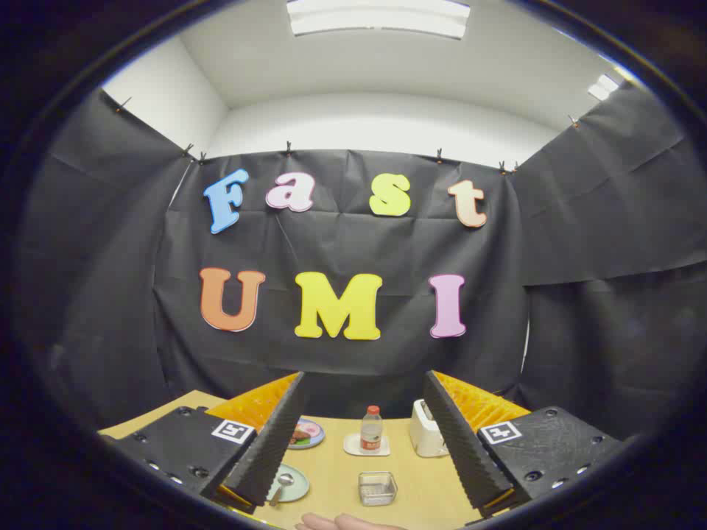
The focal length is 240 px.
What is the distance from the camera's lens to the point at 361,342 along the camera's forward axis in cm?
87.3

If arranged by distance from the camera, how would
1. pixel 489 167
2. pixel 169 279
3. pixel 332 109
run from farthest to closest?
pixel 332 109, pixel 489 167, pixel 169 279

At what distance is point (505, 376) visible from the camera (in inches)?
30.31

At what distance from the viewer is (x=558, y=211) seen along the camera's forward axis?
2.235 ft

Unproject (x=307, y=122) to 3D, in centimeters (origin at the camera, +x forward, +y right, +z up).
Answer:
(116.4, -29.6, 98.6)

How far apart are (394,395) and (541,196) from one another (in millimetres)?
1204

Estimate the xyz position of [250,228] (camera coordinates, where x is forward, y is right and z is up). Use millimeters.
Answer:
(984, -466, 188)

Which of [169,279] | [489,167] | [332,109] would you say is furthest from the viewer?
[332,109]

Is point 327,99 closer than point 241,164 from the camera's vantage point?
No

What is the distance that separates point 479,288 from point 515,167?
2.952 ft

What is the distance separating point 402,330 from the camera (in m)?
0.883

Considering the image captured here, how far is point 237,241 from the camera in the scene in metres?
0.970

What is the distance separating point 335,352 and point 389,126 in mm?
1361

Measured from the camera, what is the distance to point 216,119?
1169mm

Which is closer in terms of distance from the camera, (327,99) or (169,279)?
(169,279)

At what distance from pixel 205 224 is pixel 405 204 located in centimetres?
97.0

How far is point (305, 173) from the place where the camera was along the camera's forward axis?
41.45 inches

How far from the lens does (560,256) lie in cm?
66.9

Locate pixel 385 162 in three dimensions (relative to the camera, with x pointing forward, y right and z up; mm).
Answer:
(1070, 151, 587)

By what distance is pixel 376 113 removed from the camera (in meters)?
1.169

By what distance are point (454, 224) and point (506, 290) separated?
16.28 inches

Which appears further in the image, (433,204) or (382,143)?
(382,143)

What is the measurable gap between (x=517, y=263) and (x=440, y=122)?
1.074 metres
